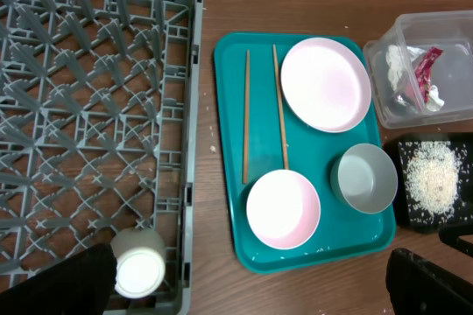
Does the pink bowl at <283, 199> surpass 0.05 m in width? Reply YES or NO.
YES

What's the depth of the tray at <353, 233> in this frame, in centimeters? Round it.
Maybe 51 cm.

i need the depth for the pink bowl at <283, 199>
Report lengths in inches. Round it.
Its depth is about 18 in.

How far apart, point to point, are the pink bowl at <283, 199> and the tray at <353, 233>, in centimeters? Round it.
Just about 15 cm.

